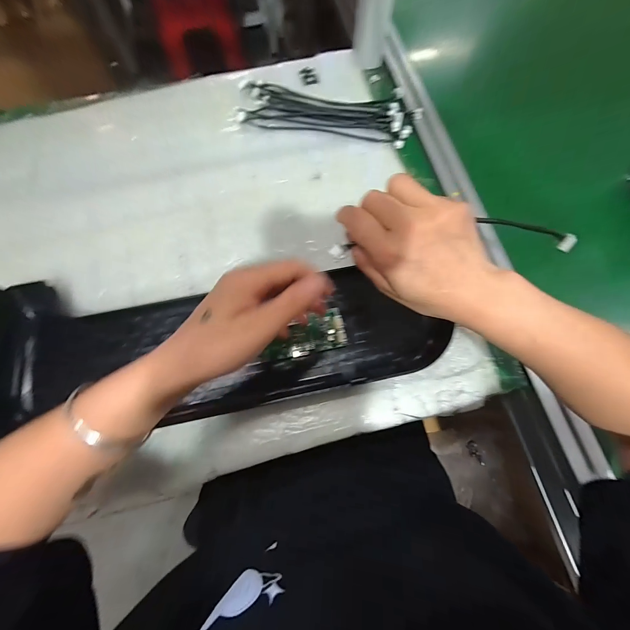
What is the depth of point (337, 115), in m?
0.442
